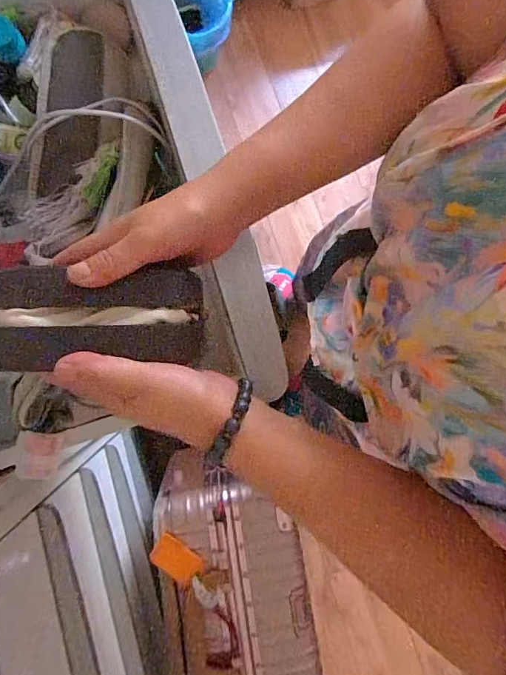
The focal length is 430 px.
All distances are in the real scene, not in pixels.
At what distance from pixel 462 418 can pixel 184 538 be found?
1.986 feet

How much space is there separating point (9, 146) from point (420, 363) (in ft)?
1.528

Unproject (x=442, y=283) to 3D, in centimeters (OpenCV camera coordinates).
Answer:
(11.7, -3.8, 28.0)

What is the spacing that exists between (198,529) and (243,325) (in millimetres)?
480

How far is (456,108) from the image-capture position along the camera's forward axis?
0.776 feet

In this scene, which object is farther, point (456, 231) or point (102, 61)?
point (102, 61)

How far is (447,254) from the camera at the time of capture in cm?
26.3

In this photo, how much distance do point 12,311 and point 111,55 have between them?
0.345m

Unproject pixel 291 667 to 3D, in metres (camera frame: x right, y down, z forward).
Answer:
(0.052, 0.490, 0.762)

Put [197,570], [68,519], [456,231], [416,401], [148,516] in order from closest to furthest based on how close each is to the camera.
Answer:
[456,231], [416,401], [197,570], [68,519], [148,516]

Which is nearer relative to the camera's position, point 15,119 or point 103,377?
point 103,377

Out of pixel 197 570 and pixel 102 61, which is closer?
pixel 102 61

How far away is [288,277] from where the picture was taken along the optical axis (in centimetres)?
131.7

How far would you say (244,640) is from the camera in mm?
746

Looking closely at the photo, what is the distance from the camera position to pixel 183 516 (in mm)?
750

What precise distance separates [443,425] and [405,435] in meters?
0.044

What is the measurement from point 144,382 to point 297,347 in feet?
3.404

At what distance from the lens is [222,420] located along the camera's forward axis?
0.932 feet

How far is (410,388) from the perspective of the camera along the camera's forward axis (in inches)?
10.95

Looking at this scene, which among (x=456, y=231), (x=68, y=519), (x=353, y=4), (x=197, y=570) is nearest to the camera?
(x=456, y=231)

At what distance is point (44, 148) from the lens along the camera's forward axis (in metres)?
0.419

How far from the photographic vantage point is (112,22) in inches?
18.82

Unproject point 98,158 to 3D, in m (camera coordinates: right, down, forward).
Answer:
(-0.167, -0.195, 0.426)
